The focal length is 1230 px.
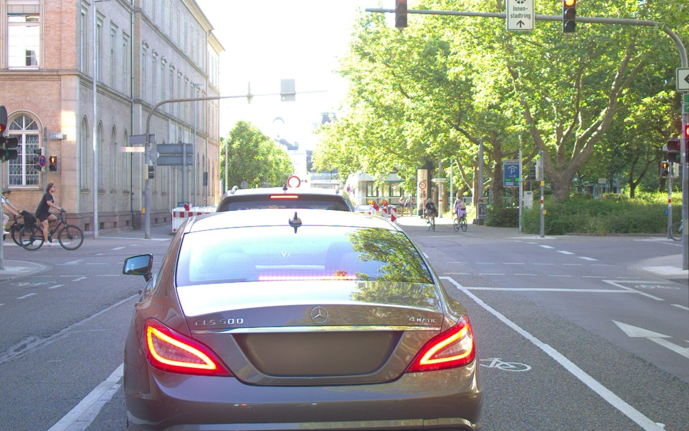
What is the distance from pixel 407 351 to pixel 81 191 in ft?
131

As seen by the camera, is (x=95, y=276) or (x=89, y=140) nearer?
(x=95, y=276)

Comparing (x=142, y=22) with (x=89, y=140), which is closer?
(x=89, y=140)

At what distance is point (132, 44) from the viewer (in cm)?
5389

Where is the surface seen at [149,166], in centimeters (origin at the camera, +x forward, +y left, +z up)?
(5672, 891, 204)

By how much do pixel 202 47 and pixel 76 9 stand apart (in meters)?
34.6

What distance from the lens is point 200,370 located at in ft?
18.8

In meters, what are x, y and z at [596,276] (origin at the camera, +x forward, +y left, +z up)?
(24.62, -5.10, -1.30)

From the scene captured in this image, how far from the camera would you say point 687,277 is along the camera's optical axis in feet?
80.2

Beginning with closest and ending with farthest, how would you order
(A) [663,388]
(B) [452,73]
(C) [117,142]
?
(A) [663,388] → (C) [117,142] → (B) [452,73]

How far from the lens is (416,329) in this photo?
5770 millimetres

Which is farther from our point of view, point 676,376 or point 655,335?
point 655,335

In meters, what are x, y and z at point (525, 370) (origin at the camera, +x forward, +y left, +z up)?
(10.98, -1.63, -1.41)

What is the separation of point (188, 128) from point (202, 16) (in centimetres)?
1060

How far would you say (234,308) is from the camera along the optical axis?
5.69 meters

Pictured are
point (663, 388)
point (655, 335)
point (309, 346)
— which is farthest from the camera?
point (655, 335)

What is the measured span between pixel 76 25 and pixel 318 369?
40354 millimetres

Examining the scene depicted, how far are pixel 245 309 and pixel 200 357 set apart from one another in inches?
12.5

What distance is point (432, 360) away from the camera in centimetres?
582

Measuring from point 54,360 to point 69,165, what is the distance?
33.5 meters

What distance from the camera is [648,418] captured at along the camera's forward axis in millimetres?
8637

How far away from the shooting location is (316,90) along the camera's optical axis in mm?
47777

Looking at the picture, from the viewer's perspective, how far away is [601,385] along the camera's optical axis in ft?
33.2
